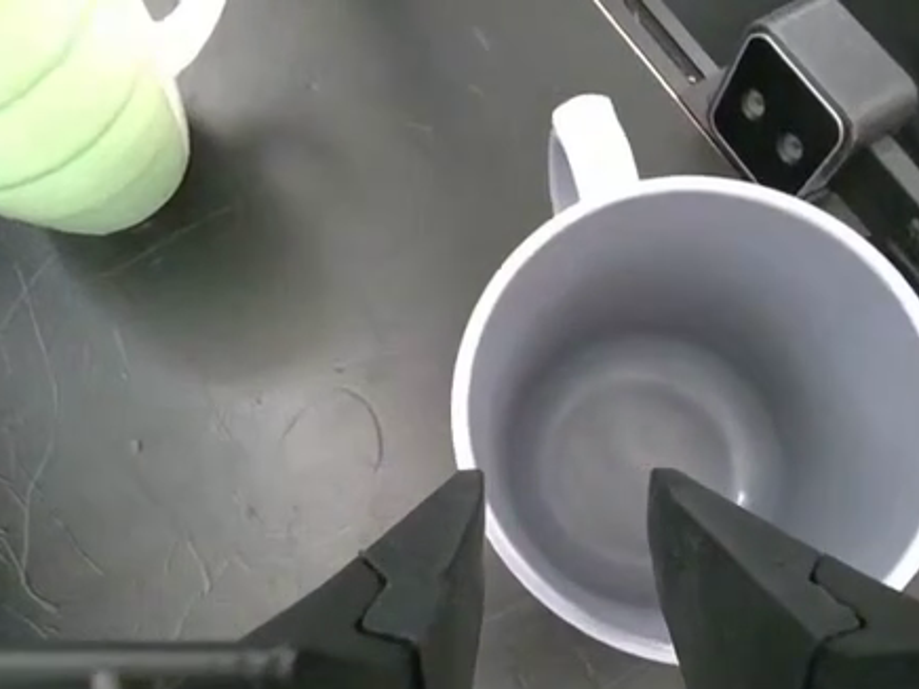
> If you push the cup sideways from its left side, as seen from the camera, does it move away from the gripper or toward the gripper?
away from the gripper
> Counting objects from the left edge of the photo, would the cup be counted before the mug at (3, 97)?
no
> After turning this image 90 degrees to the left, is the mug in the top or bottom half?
bottom
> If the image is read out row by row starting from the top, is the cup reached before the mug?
no
